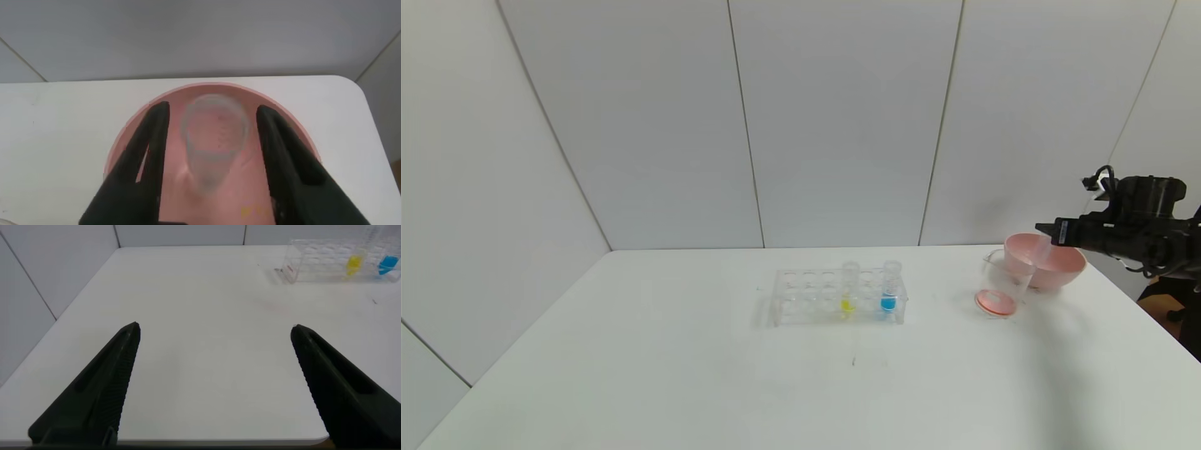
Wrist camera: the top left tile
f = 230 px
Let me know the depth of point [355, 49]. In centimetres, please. ~25.3 centimetres.
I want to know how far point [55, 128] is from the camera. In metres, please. ~0.266 metres.
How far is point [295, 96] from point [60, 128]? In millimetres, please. ~274 millimetres.
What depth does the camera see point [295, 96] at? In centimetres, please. ~26.8 centimetres.
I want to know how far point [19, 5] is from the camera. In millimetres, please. ~202 millimetres.
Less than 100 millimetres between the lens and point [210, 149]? No.
